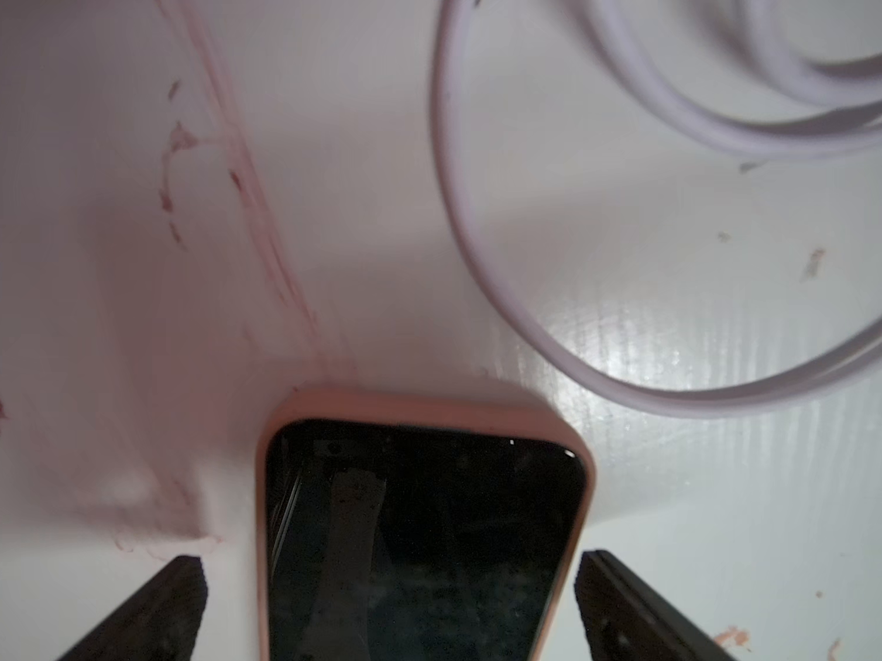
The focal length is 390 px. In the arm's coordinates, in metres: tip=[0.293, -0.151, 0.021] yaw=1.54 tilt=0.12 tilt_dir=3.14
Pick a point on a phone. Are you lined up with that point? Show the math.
Phone: pixel (420, 546)
Where the gripper would land: (392, 566)
Offset right in the image ≈ 0.007 m
Offset up in the image ≈ 0.006 m
Image right, in the arm's axes = (cos(yaw), sin(yaw)) = (cos(1.54), sin(1.54)) = (0.031, 1.000)
Image up, in the arm's axes = (-sin(yaw), cos(yaw)) = (-1.000, 0.031)
Move = offset right × image right + offset up × image up = 0.007 × (0.031, 1.000) + 0.006 × (-1.000, 0.031) = (-0.006, 0.007) m
New position = tip + move = (0.293, -0.151) + (-0.006, 0.007) = (0.287, -0.144) m
Distance to move = √((-0.006)² + 0.007²) = 0.009 m
Lined up (within 0.02 m)? 0.009 < 0.02, so yes
